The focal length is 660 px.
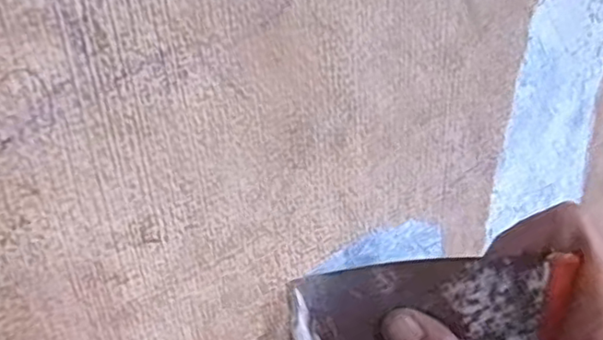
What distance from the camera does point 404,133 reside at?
0.762 feet

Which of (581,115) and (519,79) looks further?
(581,115)

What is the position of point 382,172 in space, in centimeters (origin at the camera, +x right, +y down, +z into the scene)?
(2.9, 0.1, 23.1)

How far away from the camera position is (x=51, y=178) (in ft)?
0.495

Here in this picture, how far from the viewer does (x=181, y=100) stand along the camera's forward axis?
16.6cm

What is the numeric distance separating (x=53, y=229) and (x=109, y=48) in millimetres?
44

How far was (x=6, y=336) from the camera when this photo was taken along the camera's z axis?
0.158 metres

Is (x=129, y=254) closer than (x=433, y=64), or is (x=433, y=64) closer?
(x=129, y=254)

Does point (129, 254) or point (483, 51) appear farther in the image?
point (483, 51)

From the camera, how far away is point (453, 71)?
238 mm

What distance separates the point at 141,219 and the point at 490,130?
0.159m

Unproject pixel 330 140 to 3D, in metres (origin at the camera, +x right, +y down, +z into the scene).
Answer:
(0.009, -0.009, 0.207)

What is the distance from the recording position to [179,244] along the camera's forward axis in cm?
18.2

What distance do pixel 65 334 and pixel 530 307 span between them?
6.17 inches

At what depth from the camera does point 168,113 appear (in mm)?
165

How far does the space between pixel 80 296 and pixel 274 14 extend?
8.7cm

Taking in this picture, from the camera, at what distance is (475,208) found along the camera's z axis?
0.949 feet

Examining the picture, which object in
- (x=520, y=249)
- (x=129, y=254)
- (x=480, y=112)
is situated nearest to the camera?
(x=129, y=254)

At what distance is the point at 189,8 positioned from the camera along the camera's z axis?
0.518 feet

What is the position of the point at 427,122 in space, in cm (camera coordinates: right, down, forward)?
(4.6, -1.8, 23.9)

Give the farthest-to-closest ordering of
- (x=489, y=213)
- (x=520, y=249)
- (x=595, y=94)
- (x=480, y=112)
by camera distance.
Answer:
(x=595, y=94) → (x=489, y=213) → (x=480, y=112) → (x=520, y=249)

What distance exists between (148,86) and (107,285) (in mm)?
52

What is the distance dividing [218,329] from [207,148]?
0.062 metres
